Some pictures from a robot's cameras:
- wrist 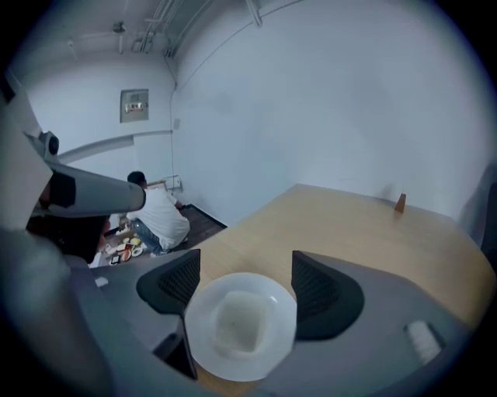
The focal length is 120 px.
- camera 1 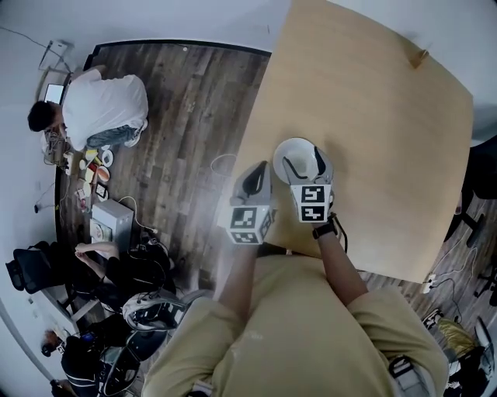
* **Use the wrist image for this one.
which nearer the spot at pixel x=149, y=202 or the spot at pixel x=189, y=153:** the spot at pixel x=149, y=202
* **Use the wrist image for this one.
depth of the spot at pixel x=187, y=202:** 1.79m
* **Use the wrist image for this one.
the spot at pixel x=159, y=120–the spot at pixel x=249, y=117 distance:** 1.52m
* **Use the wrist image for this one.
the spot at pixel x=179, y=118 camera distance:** 1.35m
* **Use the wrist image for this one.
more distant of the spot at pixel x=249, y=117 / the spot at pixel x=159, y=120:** the spot at pixel x=159, y=120
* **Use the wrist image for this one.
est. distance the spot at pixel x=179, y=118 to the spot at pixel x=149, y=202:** 1.28m
